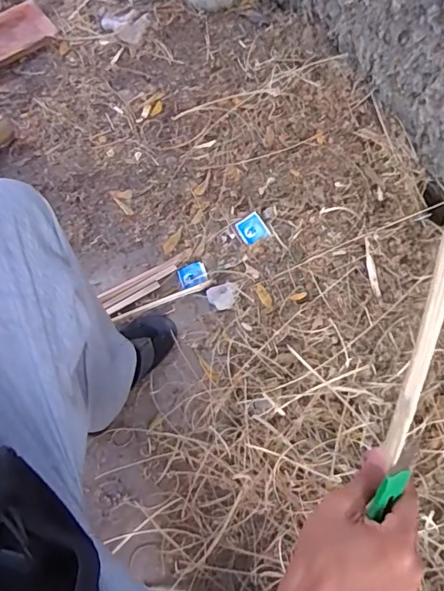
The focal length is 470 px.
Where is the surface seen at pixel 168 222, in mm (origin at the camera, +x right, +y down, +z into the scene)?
(-122, -167, 1067)

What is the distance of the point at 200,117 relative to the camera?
1.13 meters

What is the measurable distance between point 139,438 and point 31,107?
0.91m

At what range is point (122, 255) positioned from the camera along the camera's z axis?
104.9cm

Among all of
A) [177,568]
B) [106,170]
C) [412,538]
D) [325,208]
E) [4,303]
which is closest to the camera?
[412,538]

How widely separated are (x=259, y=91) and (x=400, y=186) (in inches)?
15.64

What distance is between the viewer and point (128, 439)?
854mm

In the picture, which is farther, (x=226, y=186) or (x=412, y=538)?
(x=226, y=186)

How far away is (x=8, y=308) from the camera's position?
1.646ft

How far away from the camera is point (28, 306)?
506mm

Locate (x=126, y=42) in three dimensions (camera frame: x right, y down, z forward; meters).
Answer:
(-0.252, -0.666, 1.231)

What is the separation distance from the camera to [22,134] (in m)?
1.19

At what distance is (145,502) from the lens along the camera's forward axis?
2.643 ft

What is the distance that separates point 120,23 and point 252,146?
21.00 inches

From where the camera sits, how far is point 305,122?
110.1 cm

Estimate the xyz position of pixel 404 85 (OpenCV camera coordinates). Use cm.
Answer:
(39.3, -45.2, 100.7)

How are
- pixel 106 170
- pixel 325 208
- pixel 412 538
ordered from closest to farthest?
pixel 412 538, pixel 325 208, pixel 106 170

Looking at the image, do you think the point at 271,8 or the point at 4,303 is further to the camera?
the point at 271,8

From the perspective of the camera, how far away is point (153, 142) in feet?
3.75

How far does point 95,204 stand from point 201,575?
2.598ft

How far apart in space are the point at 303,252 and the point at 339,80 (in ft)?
1.47

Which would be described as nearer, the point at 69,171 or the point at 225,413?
the point at 225,413

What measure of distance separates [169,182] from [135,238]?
15.7 cm
